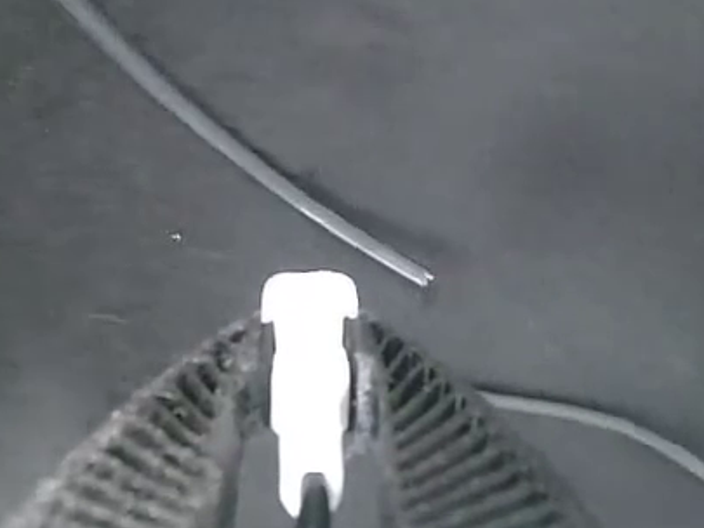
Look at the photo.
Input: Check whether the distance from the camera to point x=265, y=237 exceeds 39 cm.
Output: no
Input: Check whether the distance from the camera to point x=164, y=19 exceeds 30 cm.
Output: no
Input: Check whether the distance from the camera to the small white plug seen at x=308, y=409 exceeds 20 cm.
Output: no
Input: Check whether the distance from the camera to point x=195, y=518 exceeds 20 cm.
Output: no
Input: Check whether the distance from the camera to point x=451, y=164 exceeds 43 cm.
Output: no
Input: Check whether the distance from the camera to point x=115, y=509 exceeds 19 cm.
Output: no
